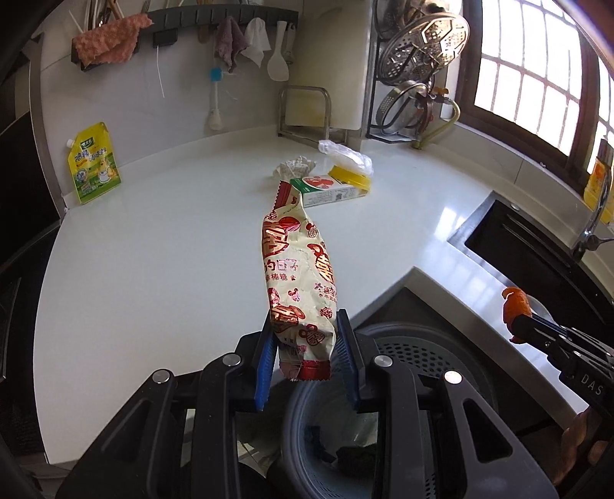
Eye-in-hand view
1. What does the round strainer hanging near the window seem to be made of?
Shiny metal
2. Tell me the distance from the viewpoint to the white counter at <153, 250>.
26.5 centimeters.
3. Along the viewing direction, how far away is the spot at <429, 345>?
27.5 centimeters.
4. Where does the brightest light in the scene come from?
The window on the right
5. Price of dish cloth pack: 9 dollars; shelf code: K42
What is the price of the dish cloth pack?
9 dollars
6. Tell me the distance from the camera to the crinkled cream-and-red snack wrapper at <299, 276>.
11.8 centimeters.
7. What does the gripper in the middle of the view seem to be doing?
It is holding a printed snack wrapper above the open washing drum, perhaps while clearing the counter.
